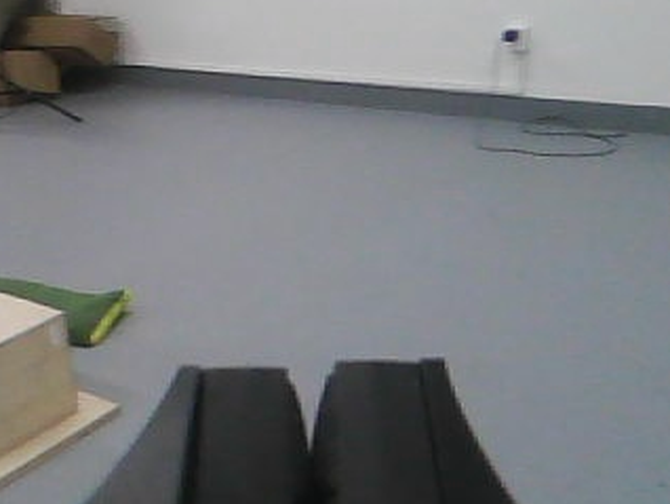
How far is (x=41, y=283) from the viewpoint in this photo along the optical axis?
2558 millimetres

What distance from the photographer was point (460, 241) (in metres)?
2.85

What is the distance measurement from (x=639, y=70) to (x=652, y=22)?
179 millimetres

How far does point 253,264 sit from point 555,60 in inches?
64.56

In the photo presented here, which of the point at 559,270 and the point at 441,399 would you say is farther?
the point at 559,270

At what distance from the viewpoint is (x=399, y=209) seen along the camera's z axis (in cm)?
308.0

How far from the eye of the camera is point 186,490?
10.6cm

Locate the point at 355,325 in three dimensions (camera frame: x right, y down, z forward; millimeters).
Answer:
(48, 169, 2402)

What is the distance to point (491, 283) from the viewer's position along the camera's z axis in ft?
8.45

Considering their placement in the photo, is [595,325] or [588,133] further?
[588,133]

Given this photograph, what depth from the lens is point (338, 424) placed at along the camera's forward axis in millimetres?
112

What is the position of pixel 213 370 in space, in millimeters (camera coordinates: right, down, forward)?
(-15, 15, 134)

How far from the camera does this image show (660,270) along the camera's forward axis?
2.61 m

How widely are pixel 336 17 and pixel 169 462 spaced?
4.18m

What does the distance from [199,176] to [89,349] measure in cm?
125.5

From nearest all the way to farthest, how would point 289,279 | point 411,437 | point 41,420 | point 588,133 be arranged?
point 411,437 < point 41,420 < point 289,279 < point 588,133

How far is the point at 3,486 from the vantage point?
181.0cm

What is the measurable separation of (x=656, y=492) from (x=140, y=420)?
93.9 cm

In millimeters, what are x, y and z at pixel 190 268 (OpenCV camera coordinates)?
(-377, 44, 2730)

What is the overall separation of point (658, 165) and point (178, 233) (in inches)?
60.93

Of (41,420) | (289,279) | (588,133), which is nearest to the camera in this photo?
(41,420)

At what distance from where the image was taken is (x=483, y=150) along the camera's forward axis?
11.732ft

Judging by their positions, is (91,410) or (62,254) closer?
(91,410)
